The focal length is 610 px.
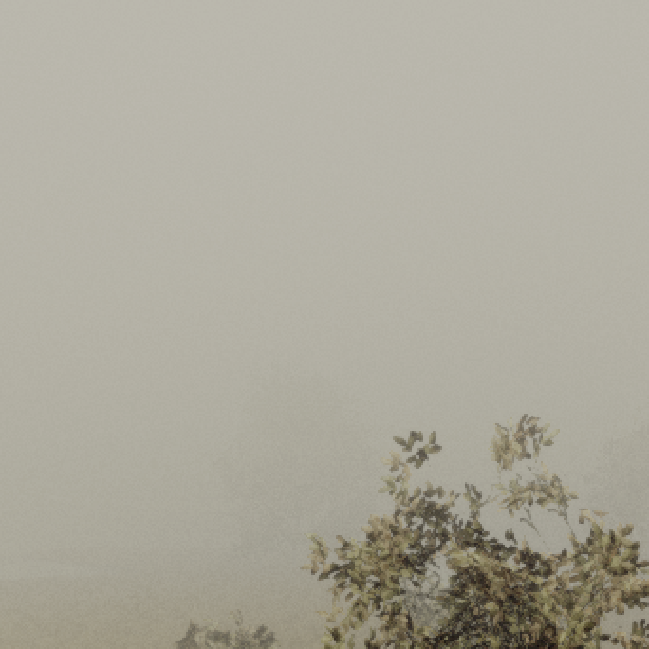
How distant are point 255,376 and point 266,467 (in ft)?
29.6

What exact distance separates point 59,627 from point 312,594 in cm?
1569

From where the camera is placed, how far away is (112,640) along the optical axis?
23.0 meters

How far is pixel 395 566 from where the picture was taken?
6147 millimetres

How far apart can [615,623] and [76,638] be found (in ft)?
88.7

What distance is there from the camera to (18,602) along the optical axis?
101ft

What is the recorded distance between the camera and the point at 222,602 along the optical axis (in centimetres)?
3253

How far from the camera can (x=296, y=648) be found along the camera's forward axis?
848 inches

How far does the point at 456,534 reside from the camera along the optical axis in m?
7.19

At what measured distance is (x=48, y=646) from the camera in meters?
21.9

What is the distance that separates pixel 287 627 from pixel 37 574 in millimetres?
27060

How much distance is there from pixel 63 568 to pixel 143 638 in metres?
28.4

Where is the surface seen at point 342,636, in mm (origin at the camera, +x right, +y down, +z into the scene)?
(194, 3247, 5805)
